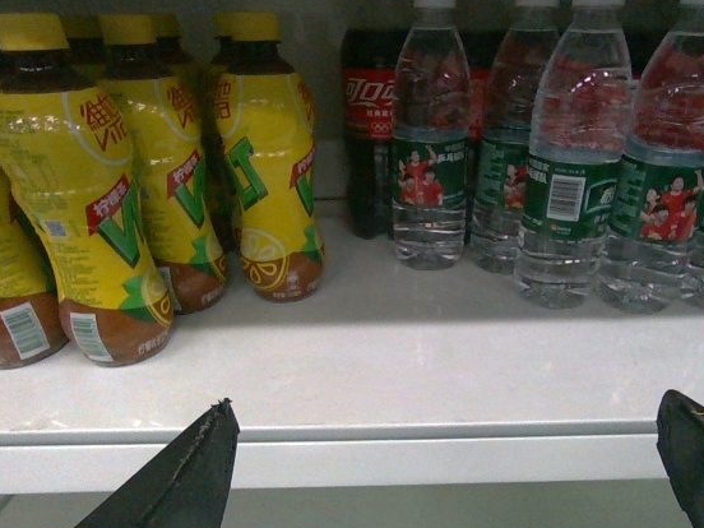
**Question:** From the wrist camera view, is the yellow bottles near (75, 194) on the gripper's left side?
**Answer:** yes

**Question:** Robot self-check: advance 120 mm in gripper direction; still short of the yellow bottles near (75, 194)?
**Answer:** yes

